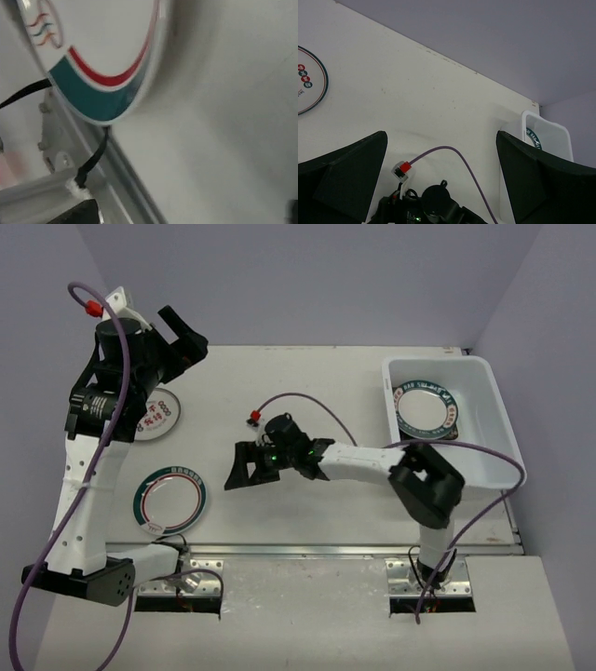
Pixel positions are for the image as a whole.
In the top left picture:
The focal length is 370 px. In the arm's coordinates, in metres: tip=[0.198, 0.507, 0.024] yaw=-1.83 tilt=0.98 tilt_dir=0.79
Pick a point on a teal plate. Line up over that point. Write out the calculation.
Teal plate: at (96, 10)
Going straight down, the gripper lands at: (249, 185)
Error right in the picture ≈ -0.125 m
Error up in the picture ≈ 0.072 m
Picture right, in the arm's axes = (cos(yaw), sin(yaw)) = (cos(-1.83), sin(-1.83)) = (-0.256, -0.967)
Picture up, in the arm's axes = (-sin(yaw), cos(yaw)) = (0.967, -0.256)
Move = error right × picture right + error up × picture up = -0.125 × (-0.256, -0.967) + 0.072 × (0.967, -0.256) = (0.102, 0.102) m
Target = tip + move = (0.198, 0.507) + (0.102, 0.102) = (0.300, 0.609) m
Distance to move = √(0.102² + 0.102²) = 0.144 m
Lined up to begin with (within 0.02 m)? 0.144 ≥ 0.02, so no
